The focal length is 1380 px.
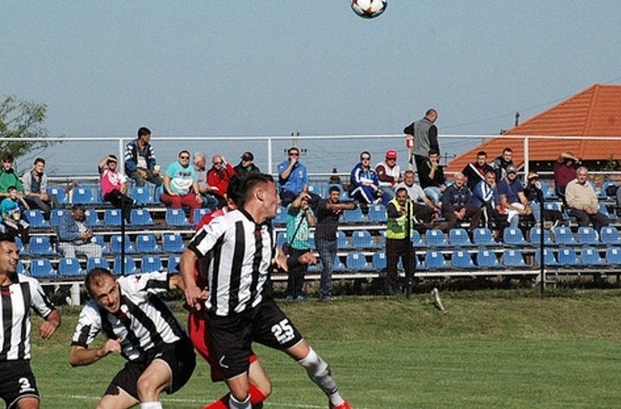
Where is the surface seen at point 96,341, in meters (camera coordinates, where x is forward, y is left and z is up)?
(19.91, 3.09, -1.98)

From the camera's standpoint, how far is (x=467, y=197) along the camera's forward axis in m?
25.5

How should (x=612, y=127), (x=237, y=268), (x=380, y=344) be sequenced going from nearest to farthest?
(x=237, y=268), (x=380, y=344), (x=612, y=127)

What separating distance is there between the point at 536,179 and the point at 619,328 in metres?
4.16

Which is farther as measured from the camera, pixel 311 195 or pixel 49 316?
pixel 311 195

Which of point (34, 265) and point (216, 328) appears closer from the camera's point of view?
point (216, 328)

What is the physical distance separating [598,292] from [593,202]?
207 centimetres

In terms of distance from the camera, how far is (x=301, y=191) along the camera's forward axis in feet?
79.6

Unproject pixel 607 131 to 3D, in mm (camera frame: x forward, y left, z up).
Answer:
(62773, -13415, 3287)

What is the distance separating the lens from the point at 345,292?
24650 mm

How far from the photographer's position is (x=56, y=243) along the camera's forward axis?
917 inches

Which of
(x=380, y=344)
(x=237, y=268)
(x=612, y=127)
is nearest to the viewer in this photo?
(x=237, y=268)

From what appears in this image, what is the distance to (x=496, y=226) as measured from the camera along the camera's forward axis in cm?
2542

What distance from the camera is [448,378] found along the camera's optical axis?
54.5ft

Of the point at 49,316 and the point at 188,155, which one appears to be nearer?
the point at 49,316

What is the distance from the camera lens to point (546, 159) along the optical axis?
155 ft

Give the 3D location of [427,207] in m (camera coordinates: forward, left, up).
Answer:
(24.75, -2.08, -0.05)

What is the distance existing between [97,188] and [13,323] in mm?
16870

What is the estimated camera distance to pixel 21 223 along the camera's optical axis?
74.5 feet

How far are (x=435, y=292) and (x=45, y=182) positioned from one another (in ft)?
24.5

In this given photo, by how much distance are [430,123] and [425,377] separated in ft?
30.8

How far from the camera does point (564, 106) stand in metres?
69.2

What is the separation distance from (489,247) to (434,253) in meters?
1.17
